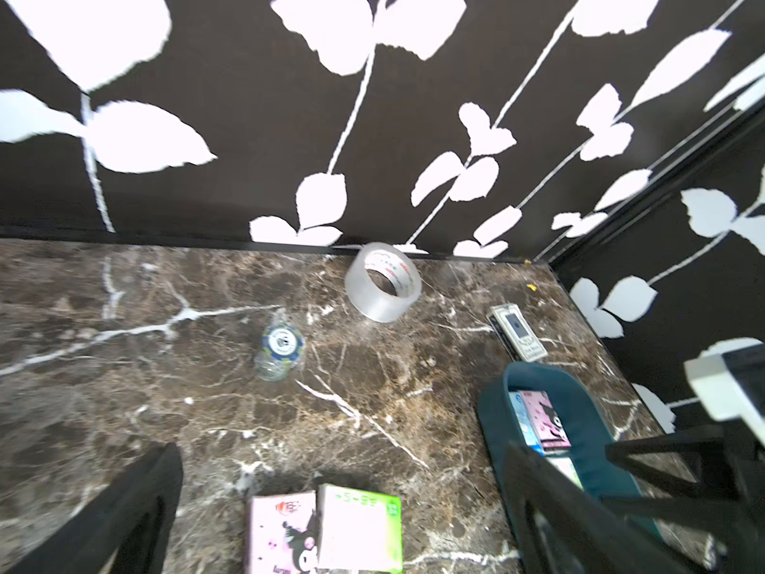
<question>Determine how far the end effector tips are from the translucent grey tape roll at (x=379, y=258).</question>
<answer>I estimate 39.1 cm.</answer>
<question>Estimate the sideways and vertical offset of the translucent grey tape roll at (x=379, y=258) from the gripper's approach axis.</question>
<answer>It's 4.7 cm to the right and 10.1 cm down.</answer>
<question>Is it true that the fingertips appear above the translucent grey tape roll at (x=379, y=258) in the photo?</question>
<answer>No.</answer>
